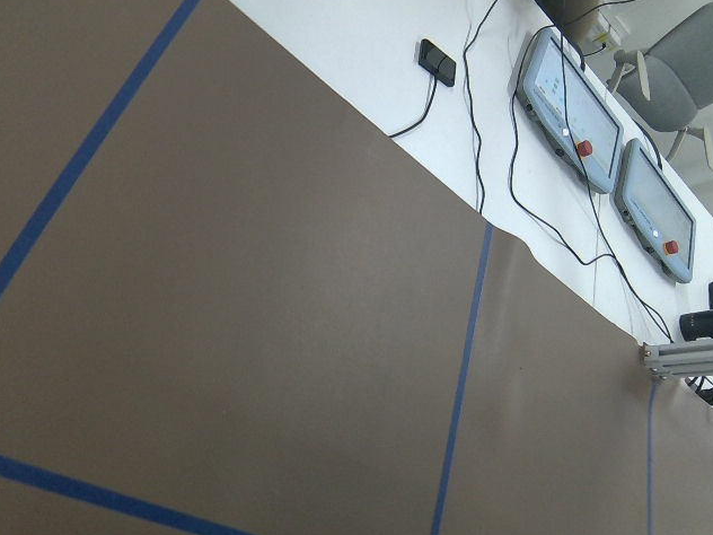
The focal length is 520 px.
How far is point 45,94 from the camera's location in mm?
362

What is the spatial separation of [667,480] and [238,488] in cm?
68.3

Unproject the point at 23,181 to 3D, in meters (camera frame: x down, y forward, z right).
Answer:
(-0.056, 0.342, -0.218)

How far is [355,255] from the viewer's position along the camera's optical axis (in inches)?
19.66

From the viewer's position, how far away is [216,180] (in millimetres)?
427

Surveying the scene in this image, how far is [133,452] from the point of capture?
1.130 ft

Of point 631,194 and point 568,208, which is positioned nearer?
point 568,208

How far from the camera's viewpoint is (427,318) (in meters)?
0.54

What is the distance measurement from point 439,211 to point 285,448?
12.21 inches

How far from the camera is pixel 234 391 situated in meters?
0.40

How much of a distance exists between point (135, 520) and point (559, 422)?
491 millimetres

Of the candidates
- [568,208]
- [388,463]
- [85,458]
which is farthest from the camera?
[568,208]

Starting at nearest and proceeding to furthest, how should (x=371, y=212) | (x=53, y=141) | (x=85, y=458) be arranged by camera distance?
(x=85, y=458), (x=53, y=141), (x=371, y=212)

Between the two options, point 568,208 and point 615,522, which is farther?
point 568,208

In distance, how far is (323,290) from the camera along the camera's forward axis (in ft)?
1.53

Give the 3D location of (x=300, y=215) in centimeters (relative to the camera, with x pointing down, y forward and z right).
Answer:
(-4.7, 47.1, -5.0)

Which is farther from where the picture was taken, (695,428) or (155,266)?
(695,428)

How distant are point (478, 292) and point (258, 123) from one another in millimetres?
306

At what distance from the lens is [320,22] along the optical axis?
69.2 centimetres

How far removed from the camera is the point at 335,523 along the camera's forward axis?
1.382 feet

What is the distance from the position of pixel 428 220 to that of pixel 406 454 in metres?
0.24

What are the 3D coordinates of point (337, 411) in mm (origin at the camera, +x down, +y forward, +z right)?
(123, 448, -16)

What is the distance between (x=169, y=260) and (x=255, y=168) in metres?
0.11
